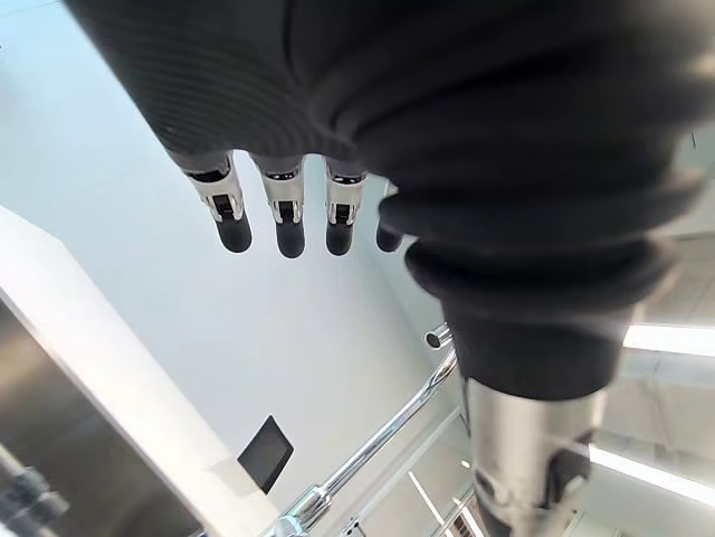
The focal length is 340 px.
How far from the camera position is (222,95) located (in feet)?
0.213

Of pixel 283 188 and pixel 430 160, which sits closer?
pixel 430 160

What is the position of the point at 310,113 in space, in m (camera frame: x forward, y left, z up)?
(0.067, 0.011, 0.033)

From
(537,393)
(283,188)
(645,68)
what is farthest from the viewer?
(283,188)

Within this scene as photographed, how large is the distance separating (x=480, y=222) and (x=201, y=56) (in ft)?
0.180

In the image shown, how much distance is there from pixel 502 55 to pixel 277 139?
49 mm

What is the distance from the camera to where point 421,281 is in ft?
0.225

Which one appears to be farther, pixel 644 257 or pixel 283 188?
pixel 283 188

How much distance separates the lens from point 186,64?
0.195 feet

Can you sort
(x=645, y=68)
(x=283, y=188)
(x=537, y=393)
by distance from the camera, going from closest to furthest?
(x=645, y=68), (x=537, y=393), (x=283, y=188)

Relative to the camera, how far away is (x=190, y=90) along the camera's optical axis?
0.211 ft

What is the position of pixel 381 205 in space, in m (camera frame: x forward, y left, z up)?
(0.071, -0.003, 0.015)

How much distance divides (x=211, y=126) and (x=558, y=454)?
0.335ft

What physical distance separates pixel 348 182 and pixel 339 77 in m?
0.101

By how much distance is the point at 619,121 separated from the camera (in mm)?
47

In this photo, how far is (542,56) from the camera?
48mm

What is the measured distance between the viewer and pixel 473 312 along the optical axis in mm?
62

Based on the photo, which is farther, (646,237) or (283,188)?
(283,188)

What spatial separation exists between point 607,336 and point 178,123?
0.095 meters

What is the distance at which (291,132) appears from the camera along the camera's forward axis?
75mm

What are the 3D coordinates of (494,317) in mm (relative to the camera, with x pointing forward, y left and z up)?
(60, -23, -7)

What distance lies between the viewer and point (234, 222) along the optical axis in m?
0.138

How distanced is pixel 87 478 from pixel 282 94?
424mm
